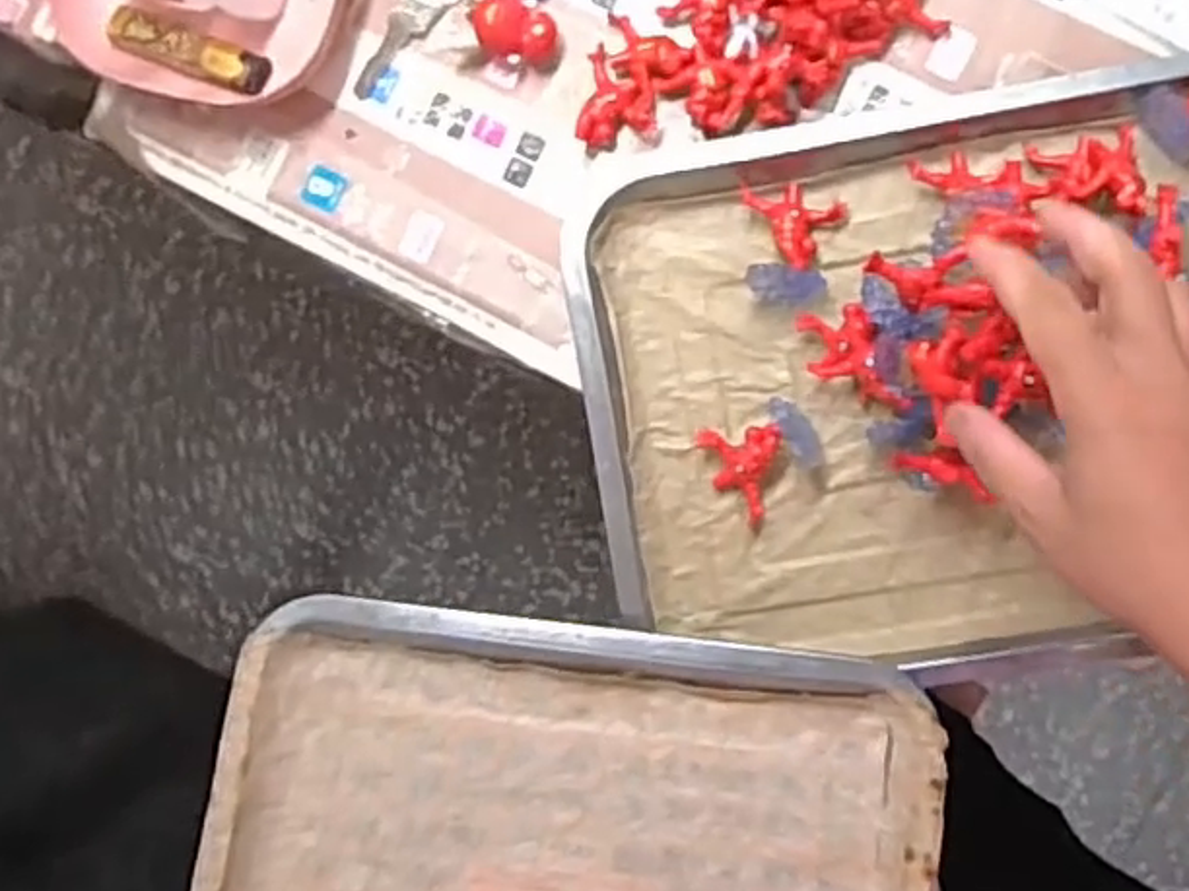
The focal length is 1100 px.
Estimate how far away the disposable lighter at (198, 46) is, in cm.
53.4
